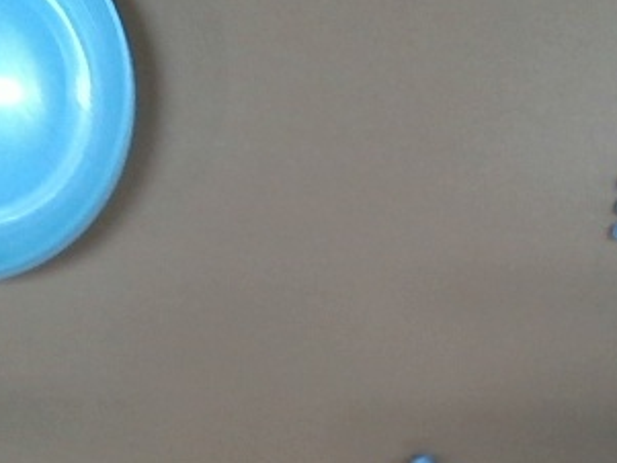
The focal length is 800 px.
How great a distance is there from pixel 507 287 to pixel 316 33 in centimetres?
17.2

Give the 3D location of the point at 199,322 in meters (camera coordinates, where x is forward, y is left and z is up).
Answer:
(0.445, 0.060, -0.052)

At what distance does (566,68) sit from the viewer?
431 mm

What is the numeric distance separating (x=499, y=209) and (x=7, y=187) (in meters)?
0.27

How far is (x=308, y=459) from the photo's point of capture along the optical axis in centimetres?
45.0

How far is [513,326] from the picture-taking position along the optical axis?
442mm

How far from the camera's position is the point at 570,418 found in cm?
44.6

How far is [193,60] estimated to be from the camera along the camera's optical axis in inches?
17.12

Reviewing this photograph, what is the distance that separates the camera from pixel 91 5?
1.370 feet

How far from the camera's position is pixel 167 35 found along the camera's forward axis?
43.4 cm

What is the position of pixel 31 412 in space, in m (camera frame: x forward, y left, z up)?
(0.451, 0.158, -0.104)

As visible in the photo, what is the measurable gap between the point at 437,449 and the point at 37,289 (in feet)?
0.80

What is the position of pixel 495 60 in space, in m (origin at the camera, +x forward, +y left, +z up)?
(0.432, -0.100, 0.090)

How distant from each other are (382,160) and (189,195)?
0.11 m

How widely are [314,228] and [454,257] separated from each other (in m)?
0.08

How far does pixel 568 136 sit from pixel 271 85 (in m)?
0.16

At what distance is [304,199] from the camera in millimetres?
439

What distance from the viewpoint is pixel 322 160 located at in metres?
0.44
